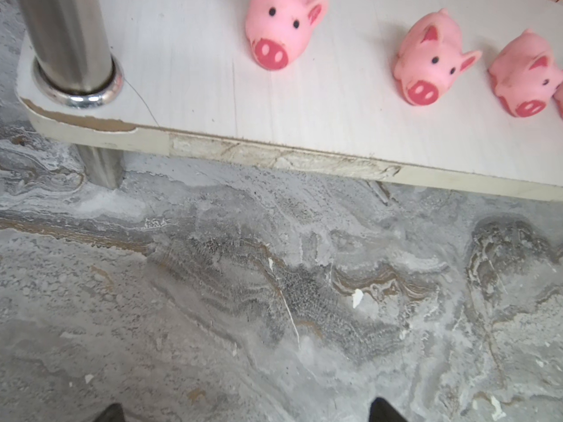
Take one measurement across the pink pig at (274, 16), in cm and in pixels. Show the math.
True size: about 3.0 cm
Opposite edges: (249, 9), (314, 27)
Apparent size = sqrt((314 - 249)^2 + (27 - 9)^2) = 67 px
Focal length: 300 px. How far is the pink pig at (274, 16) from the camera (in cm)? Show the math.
Distance from the camera = focal length * true size / apparent size = 300 * 3.0 / 67 = 13.4 cm
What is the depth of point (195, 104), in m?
0.126
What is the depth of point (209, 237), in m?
0.178
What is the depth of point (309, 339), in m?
0.176
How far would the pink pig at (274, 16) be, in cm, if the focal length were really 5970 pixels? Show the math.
Distance from the camera = focal length * true size / apparent size = 5970 * 3.0 / 67 = 267.3 cm
